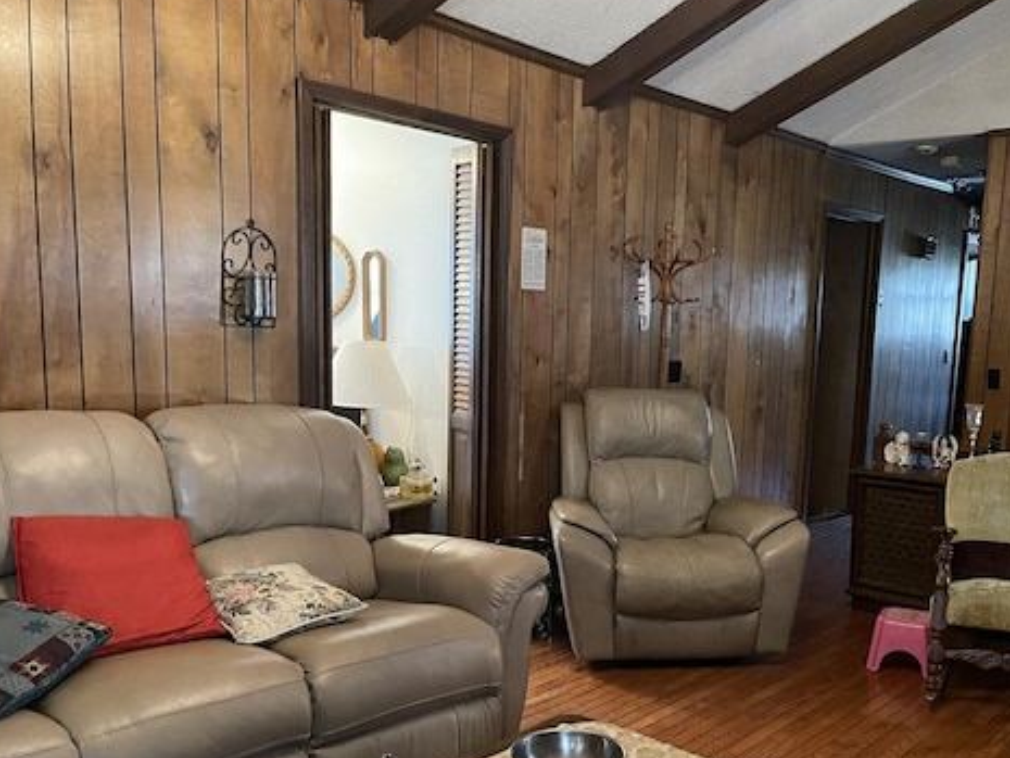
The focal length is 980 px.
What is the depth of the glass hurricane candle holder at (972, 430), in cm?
440.0
